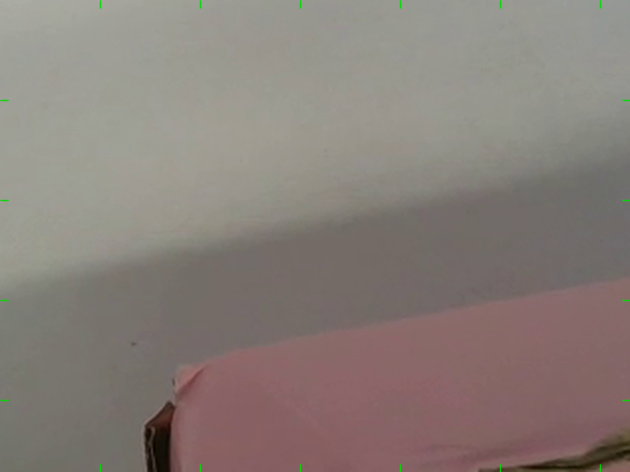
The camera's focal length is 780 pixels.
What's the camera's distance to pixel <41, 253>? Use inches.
8.1

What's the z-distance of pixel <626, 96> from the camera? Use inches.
10.3

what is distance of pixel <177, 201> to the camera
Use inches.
8.7

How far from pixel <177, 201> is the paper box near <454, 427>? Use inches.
5.8

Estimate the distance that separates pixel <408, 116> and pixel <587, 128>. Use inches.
2.2

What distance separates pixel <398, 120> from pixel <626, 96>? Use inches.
2.9

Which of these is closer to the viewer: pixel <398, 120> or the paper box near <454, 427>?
paper box near <454, 427>

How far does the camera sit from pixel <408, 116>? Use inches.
9.7

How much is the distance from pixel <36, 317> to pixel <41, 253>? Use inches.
0.7

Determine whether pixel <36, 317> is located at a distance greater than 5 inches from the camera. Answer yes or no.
Yes.

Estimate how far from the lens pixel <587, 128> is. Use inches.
10.0

